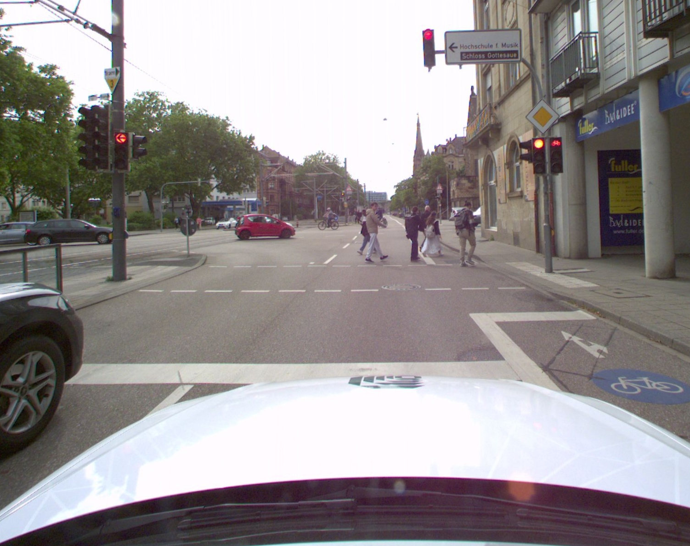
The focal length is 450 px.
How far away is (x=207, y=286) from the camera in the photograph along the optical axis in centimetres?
943

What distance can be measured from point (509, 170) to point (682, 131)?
5.79 m

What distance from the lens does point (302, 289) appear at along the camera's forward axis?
345 inches

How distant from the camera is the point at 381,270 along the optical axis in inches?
447

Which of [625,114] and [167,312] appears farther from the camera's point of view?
[625,114]

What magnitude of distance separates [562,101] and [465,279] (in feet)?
20.4

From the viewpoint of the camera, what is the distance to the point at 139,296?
8392 mm

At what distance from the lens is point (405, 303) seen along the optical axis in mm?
7347

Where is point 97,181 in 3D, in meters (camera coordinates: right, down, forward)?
(-38.78, -14.54, 72.12)

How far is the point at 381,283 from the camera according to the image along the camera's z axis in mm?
9247

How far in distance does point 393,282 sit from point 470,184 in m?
64.7

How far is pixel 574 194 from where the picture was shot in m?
11.7

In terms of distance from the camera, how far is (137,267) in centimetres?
1281

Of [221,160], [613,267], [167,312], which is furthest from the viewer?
[221,160]

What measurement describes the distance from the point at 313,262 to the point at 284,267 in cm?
150

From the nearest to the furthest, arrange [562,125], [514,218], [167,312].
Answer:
[167,312], [562,125], [514,218]

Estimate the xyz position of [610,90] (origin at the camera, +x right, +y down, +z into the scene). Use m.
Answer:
(5.82, -3.90, 8.90)

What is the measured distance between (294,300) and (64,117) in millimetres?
38702

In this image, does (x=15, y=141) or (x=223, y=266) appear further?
(x=15, y=141)

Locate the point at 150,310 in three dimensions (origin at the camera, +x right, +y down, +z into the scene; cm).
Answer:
(-297, 52, 727)

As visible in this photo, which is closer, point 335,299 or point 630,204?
point 335,299

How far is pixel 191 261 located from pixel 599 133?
12171 millimetres

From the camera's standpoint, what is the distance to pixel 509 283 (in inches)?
344
